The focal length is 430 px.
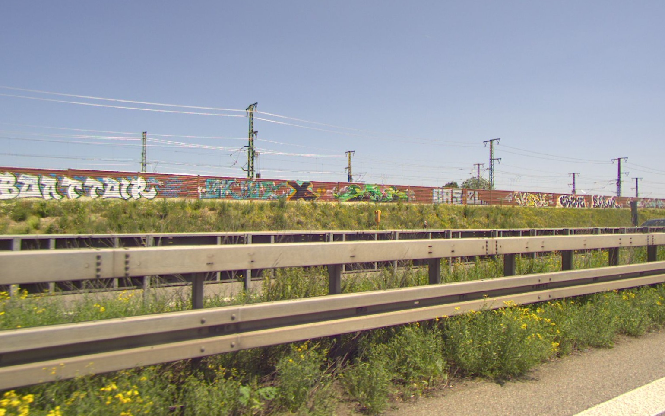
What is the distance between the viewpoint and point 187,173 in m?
36.5

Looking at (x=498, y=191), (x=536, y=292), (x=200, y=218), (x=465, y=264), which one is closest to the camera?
(x=536, y=292)

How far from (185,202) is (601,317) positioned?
33.0 meters

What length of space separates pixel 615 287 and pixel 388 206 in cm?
4000

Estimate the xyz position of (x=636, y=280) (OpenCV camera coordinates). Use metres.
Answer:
(4.49, 1.02, 6.59)

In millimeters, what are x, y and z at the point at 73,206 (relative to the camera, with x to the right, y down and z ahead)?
(-18827, -104, 29807)

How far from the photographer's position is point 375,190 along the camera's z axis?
48.1m

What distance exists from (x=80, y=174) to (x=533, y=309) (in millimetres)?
34855

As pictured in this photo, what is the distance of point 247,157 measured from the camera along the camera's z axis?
162 feet

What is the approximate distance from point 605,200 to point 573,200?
34.1 feet

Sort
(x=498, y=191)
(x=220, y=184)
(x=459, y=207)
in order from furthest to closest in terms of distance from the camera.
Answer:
(x=498, y=191), (x=459, y=207), (x=220, y=184)

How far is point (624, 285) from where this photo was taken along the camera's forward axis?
7.04m

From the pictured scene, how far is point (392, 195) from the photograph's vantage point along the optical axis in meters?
49.6

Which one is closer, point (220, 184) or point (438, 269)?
point (438, 269)

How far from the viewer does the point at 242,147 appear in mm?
53351

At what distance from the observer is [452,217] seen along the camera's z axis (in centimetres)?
4833

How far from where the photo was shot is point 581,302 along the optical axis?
5202mm

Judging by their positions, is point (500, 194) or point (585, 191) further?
point (585, 191)

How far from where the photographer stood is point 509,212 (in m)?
55.0

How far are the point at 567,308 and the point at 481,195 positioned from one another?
56.0m

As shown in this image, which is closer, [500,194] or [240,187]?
[240,187]

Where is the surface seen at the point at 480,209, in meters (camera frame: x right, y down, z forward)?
(18.25, 0.23, 53.93)

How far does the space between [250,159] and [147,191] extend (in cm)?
1675
